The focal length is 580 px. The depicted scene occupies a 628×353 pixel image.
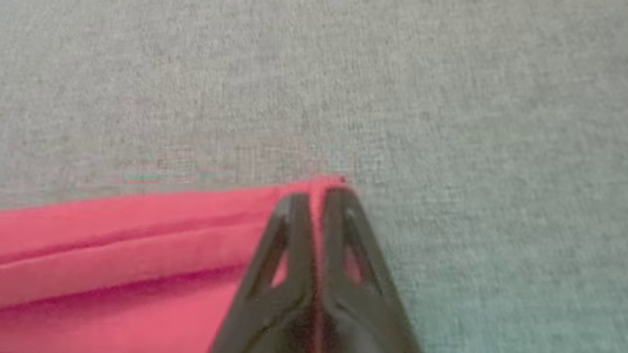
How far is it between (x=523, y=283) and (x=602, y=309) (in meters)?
0.018

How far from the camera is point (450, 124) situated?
0.166 meters

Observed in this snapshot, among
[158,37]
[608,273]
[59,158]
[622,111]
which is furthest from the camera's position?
[158,37]

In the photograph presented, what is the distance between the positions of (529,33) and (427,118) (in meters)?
0.045

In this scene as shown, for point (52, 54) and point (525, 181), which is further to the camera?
point (52, 54)

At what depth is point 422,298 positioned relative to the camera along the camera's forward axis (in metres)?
0.142

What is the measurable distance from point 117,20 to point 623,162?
0.180 meters

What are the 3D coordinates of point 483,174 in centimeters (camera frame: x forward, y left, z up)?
(15.6, -4.5, 0.1)

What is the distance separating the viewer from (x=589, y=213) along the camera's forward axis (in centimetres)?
14.6

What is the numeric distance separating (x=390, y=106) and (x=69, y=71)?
4.67 inches

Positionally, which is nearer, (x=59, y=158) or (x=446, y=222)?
(x=446, y=222)

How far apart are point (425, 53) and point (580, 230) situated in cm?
7.2

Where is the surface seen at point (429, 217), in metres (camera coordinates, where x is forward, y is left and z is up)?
(0.153, -0.030, -0.011)

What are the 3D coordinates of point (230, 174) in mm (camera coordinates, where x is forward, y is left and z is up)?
(170, 24, 1)

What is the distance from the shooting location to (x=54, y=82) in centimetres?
20.8

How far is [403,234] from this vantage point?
151 millimetres

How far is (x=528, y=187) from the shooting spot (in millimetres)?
152

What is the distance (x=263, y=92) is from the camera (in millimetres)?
185

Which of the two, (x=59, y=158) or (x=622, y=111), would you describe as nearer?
(x=622, y=111)

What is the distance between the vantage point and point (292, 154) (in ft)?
0.557

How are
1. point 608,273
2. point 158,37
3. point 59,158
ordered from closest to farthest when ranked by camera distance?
point 608,273 < point 59,158 < point 158,37

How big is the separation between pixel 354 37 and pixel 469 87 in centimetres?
4.3

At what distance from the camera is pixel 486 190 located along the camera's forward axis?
154 mm
